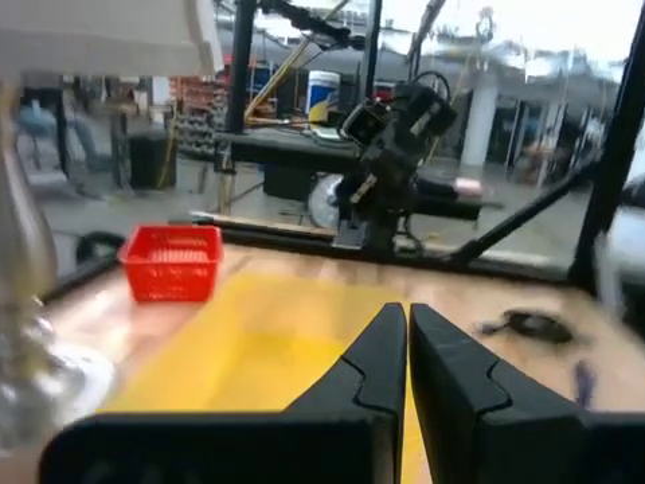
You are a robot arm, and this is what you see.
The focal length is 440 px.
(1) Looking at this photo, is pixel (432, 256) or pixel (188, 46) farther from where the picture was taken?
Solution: Pixel (432, 256).
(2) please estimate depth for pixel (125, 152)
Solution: 3945mm.
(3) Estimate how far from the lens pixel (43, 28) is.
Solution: 181mm.
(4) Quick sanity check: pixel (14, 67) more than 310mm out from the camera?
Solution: Nope.
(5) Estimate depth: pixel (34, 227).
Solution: 296mm.
